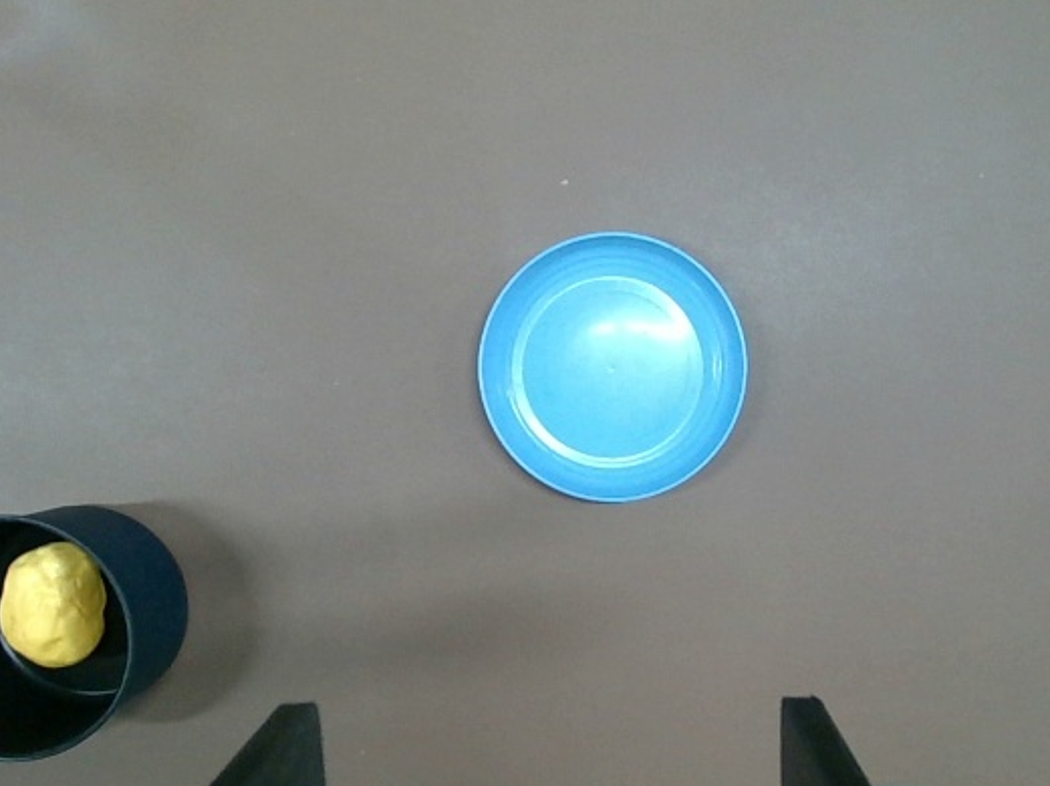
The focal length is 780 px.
(1) 30 centimeters: is the plate wider than that?
Solution: No
(2) How far is the yellow potato seen at <55, 591> to the plate seen at <613, 345>?
Solution: About 44.5 centimeters
